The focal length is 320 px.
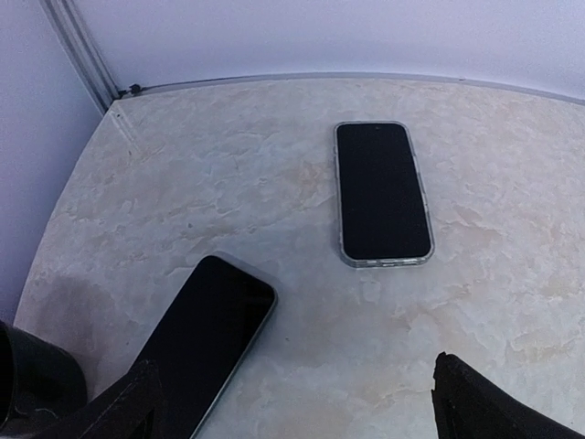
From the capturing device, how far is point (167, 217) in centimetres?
28.6

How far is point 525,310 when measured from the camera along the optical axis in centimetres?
20.5

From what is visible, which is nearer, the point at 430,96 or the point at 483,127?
the point at 483,127

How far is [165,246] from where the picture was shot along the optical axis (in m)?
0.269

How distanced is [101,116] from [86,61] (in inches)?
4.11

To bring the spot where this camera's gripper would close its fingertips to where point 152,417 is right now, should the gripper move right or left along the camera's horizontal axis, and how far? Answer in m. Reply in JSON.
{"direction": "left", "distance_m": 0.047}

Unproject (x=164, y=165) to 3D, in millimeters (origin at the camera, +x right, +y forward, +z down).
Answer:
(-137, 323, -59)

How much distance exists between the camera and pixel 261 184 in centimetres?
29.5

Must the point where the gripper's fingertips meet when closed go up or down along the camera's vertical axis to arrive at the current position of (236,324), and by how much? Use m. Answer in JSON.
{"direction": "down", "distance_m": 0.022}

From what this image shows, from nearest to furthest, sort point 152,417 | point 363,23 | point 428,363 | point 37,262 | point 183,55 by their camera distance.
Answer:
point 152,417
point 428,363
point 37,262
point 363,23
point 183,55

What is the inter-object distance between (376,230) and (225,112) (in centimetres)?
22.5

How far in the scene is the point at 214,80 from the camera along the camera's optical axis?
432 millimetres

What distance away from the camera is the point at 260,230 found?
0.881 ft

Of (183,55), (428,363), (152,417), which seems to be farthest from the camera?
(183,55)

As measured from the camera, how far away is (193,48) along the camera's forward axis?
1.268 feet

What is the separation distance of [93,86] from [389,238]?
0.471m

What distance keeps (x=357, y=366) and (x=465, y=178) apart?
197 mm

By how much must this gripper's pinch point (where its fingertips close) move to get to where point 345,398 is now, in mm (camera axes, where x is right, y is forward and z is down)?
(34, 98, 69)

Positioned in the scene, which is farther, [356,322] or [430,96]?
[430,96]

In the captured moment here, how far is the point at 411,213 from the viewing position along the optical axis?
0.822ft

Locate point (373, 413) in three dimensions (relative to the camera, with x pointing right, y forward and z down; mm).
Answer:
(53, 184, 129)

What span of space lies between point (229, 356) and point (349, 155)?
0.198m

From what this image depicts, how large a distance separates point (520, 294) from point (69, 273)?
1.346 ft

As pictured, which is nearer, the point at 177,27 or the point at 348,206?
the point at 348,206

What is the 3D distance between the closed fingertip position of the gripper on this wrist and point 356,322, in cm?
13.5

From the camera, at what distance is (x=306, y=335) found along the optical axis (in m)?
0.219

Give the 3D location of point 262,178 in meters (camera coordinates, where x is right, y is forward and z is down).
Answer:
(-0.028, 0.298, -0.038)
